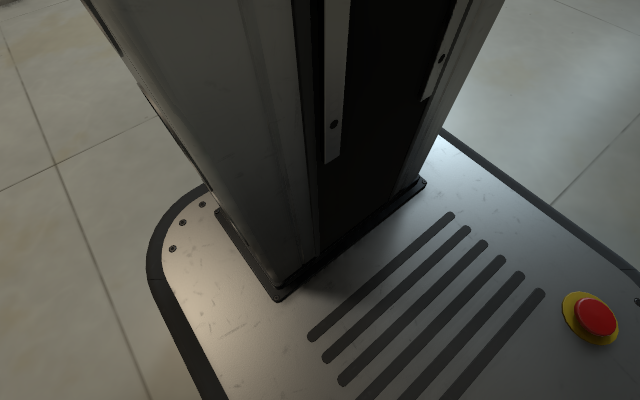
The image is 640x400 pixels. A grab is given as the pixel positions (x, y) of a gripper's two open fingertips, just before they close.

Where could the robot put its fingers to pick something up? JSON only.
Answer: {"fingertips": [[574, 285], [613, 351]]}

